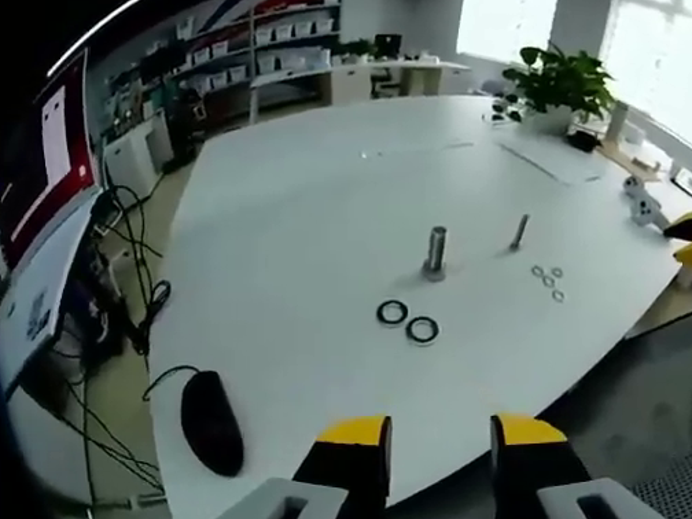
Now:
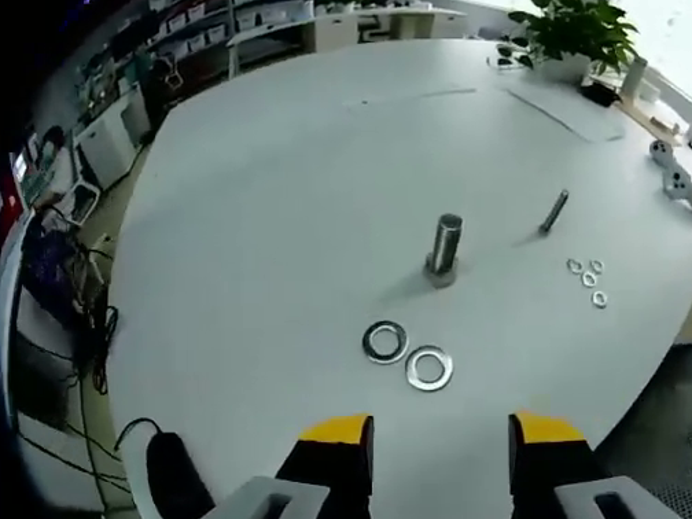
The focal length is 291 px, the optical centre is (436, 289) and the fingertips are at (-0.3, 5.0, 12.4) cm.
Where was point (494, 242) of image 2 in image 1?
[476, 254]
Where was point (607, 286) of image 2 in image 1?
[566, 286]
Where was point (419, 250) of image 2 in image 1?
[418, 258]
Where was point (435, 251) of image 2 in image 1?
[430, 255]
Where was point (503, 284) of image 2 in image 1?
[480, 281]
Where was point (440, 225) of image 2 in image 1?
[432, 234]
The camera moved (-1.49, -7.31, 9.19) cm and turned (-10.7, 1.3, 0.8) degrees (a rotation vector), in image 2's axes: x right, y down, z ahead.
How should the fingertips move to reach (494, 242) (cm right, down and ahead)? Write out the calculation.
Same point in image 1: (476, 254)
Lens distortion: small
With the camera's turn undone = (476, 254) rotated by (10.7, -1.3, -0.8) degrees = (470, 197)
Parallax in y = 197 - 242 = -45 px
Pixels from centre = 197 - 289 = -92 px
Depth = (focal length × move down - pixels from centre × move ahead) / parallax = (291 × (-7.31) - (-92) × 9.19) / (-45) = (-2127.21 - (-845.48)) / (-45) = -1281.73 / (-45) = 28.5 cm
Right of the camera ≈ 5.8 cm
Down from the camera ≈ -4.7 cm
Offset = (right, down, depth) - fingertips = (5.8, -4.7, 28.5) - (-0.3, 5.0, 12.4) = (6.1, -9.7, 16.1) cm
Between the fingers? no
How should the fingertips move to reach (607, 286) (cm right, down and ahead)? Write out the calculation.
Same point in image 1: (566, 286)
Lens distortion: significant, but it mostly cancels in the depth
With the camera's turn undone = (566, 286) rotated by (10.7, -1.3, -0.8) degrees = (560, 229)
Parallax in y = 229 - 286 = -57 px
Pixels from centre = 229 - 289 = -60 px
Depth = (focal length × move down - pixels from centre × move ahead) / parallax = (291 × (-7.31) - (-60) × 9.19) / (-57) = (-2127.21 - (-551.4)) / (-57) = -1575.81 / (-57) = 27.6 cm
Right of the camera ≈ 18.4 cm
Down from the camera ≈ -0.4 cm
Offset = (right, down, depth) - fingertips = (18.4, -0.4, 27.6) - (-0.3, 5.0, 12.4) = (18.7, -5.4, 15.2) cm
Between the fingers? no
